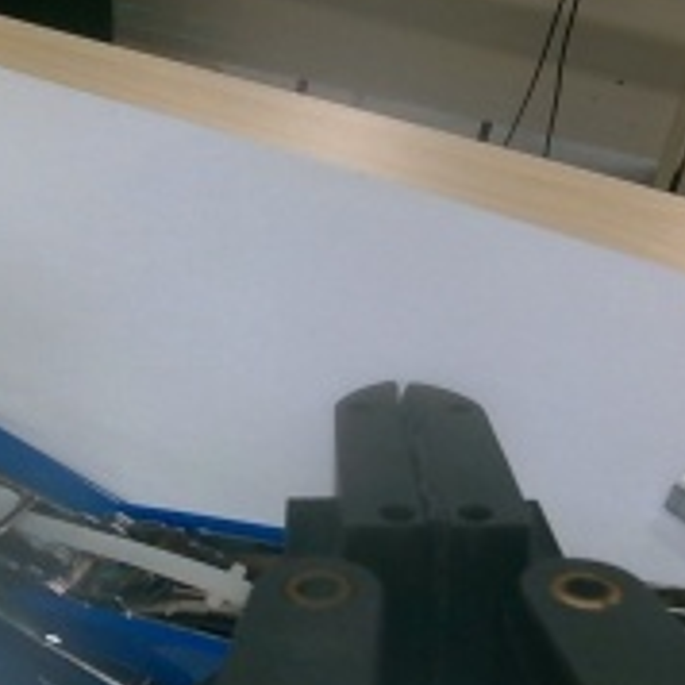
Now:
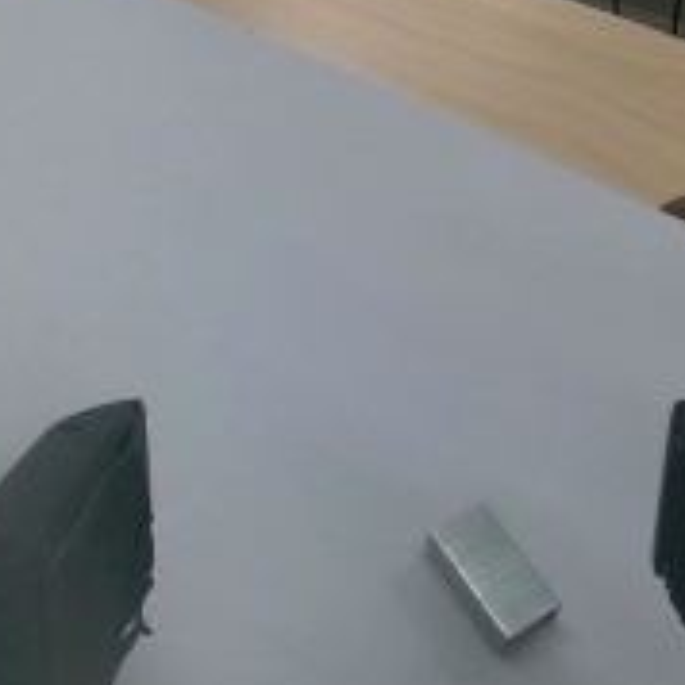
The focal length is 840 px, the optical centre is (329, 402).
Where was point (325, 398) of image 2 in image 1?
[537, 409]
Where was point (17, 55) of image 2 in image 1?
[172, 188]
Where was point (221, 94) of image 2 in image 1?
[358, 213]
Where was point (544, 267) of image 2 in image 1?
[661, 319]
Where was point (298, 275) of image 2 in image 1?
[476, 330]
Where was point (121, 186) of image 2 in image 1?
[303, 275]
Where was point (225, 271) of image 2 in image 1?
[417, 329]
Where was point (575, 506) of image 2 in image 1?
out of view
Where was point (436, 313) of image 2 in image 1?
[595, 351]
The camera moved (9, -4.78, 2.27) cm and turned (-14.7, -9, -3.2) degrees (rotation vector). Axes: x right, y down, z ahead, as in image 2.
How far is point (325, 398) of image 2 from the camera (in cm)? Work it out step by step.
Same point in image 1: (537, 409)
Lens distortion: small
With the camera's turn undone = (537, 409) rotated by (14.7, 9, 3.2) degrees = (699, 200)
Shift in x = 699 − 325 = 374 px
Pixels from centre = 699 − 329 = 370 px
Depth = (focal length × move right − pixels from centre × move ahead) / shift = (840 × 9 − 370 × 2.27) / 374 = (7560 − 839.9) / 374 = 6720.1 / 374 = 18.0 cm
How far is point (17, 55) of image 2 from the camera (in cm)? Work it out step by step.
Same point in image 1: (172, 188)
Lens distortion: small
With the camera's turn undone = (172, 188) rotated by (14.7, 9, 3.2) degrees = (316, -63)
Shift in x = 316 − 17 = 299 px
Pixels from centre = 316 − 329 = -13 px
Depth = (focal length × move right − pixels from centre × move ahead) / shift = (840 × 9 − (-13) × 2.27) / 299 = (7560 − (-29.51)) / 299 = 7589.51 / 299 = 25.4 cm
